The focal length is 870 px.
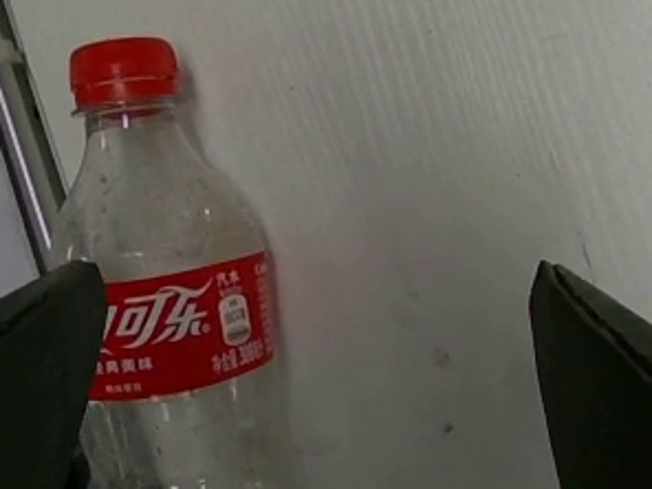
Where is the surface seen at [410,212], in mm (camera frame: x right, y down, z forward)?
(25, -10, 254)

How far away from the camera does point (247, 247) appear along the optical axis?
245 mm

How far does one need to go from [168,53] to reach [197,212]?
0.046m

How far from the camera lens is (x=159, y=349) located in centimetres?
22.3

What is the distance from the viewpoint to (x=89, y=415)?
0.231m

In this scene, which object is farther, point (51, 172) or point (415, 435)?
point (51, 172)

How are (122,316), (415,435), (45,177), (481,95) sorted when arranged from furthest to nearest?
(45,177) → (415,435) → (481,95) → (122,316)

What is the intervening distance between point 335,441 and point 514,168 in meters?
0.101

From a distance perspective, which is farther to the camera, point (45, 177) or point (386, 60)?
point (45, 177)

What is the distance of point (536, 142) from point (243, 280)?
0.090 m

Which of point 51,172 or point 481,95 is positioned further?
point 51,172

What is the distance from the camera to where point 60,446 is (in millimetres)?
131

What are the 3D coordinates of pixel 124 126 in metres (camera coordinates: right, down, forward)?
(-0.055, -0.033, 0.237)

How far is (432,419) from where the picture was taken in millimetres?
262

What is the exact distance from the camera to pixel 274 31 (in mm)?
259

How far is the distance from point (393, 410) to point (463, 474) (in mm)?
28

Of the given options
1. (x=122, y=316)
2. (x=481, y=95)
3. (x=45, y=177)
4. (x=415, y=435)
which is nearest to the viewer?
(x=122, y=316)

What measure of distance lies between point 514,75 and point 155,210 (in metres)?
0.106

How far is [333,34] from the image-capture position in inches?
9.97

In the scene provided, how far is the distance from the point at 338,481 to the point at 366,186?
0.093 metres

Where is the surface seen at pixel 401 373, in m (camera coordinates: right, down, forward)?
(0.023, 0.038, 0.262)

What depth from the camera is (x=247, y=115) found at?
26.6 centimetres

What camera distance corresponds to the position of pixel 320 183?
262 millimetres
